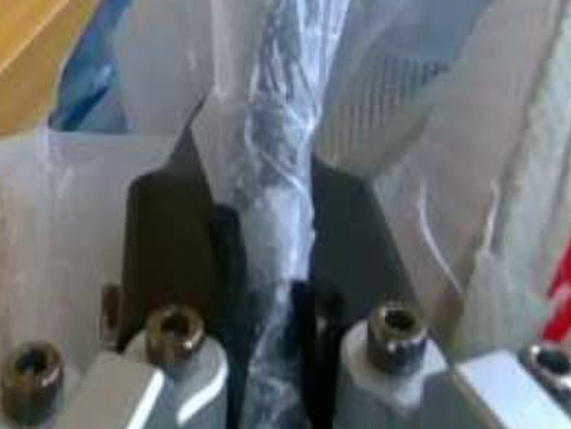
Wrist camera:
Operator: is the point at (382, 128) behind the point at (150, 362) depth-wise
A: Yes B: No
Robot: A
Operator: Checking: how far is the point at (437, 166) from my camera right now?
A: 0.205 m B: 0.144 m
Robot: B
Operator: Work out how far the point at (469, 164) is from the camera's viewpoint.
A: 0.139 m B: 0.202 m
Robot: A
